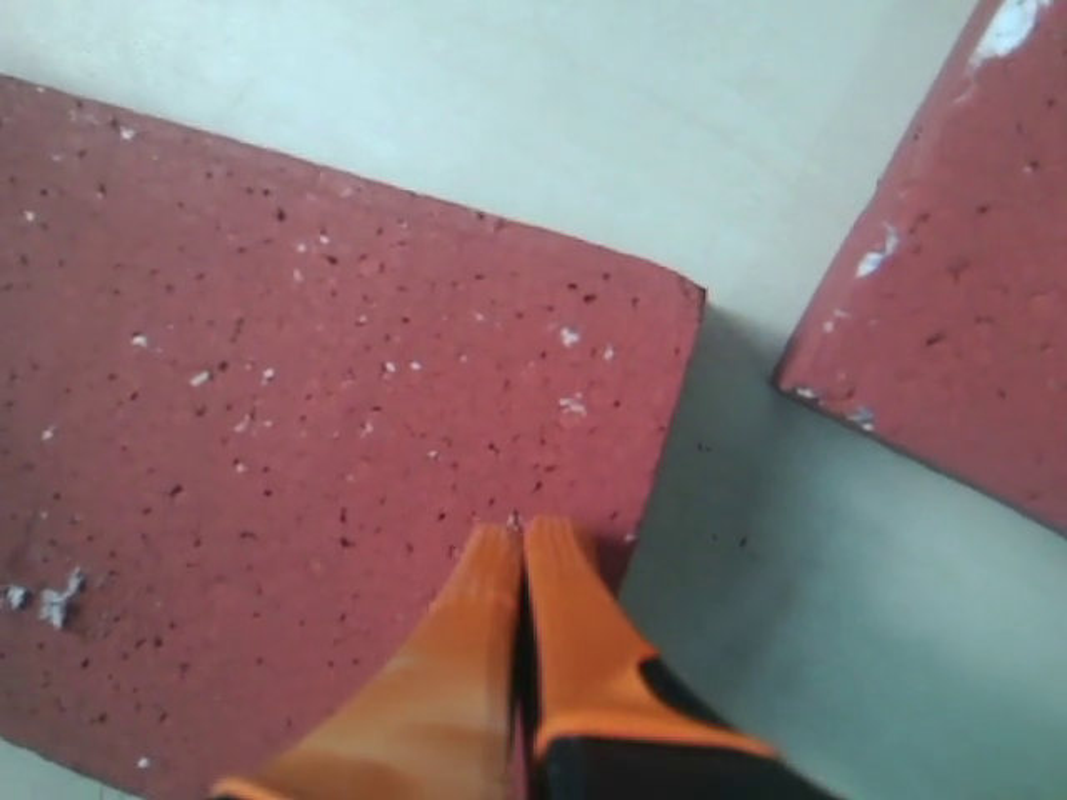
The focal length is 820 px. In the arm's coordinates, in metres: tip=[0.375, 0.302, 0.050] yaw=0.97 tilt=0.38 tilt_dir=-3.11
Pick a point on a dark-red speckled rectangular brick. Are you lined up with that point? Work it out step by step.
Dark-red speckled rectangular brick: pixel (284, 367)
Spot straight below the gripper: (545, 557)
Error right in the picture ≈ -0.046 m
Error up in the picture ≈ 0.029 m
Picture right, in the arm's axes = (cos(yaw), sin(yaw)) = (cos(0.97), sin(0.97)) = (0.565, 0.825)
Picture up, in the arm's axes = (-sin(yaw), cos(yaw)) = (-0.825, 0.565)
Move = error right × picture right + error up × picture up = -0.046 × (0.565, 0.825) + 0.029 × (-0.825, 0.565) = (-0.050, -0.022) m
New position = tip + move = (0.375, 0.302) + (-0.050, -0.022) = (0.325, 0.280) m
Distance to move = √((-0.050)² + (-0.022)²) = 0.055 m
Lined up (within 0.02 m)? 0.055 ≥ 0.02, so no
